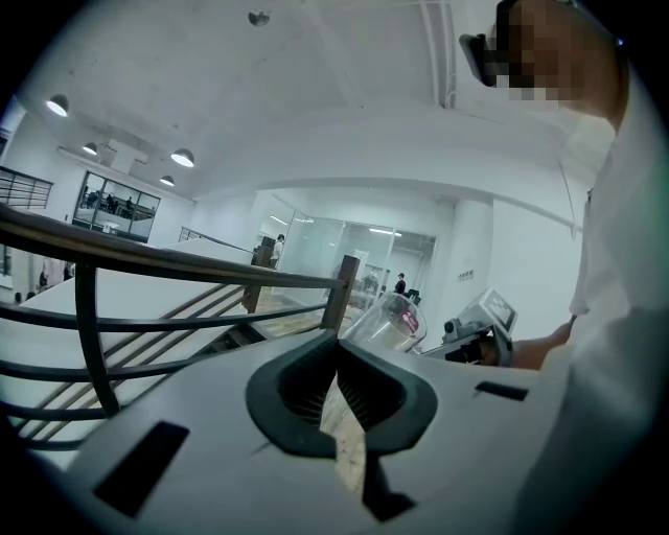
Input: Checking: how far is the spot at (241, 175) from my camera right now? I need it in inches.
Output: 103 in, roughly.
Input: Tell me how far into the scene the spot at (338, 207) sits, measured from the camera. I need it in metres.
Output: Depth: 3.76 m.
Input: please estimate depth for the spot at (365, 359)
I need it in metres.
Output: Roughly 0.08 m.
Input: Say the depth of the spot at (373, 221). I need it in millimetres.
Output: The depth is 3366 mm.
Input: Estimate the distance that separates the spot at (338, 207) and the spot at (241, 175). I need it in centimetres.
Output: Around 225 cm, point to point.
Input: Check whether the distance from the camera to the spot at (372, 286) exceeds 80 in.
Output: Yes
